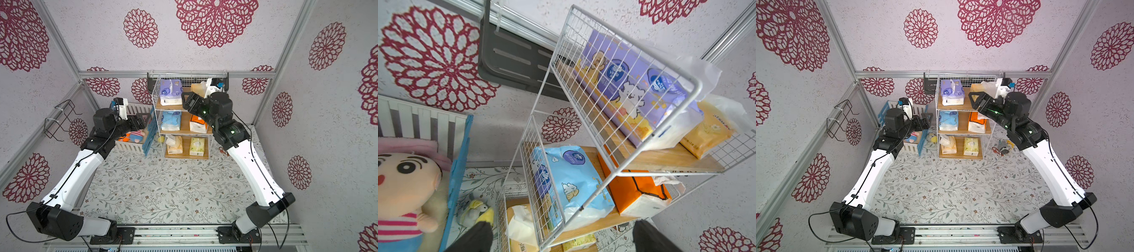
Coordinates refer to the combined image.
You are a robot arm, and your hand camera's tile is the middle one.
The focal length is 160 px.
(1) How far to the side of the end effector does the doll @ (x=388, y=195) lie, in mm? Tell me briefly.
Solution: It's 269 mm left.
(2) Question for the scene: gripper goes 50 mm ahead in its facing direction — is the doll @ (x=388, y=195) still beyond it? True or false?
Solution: True
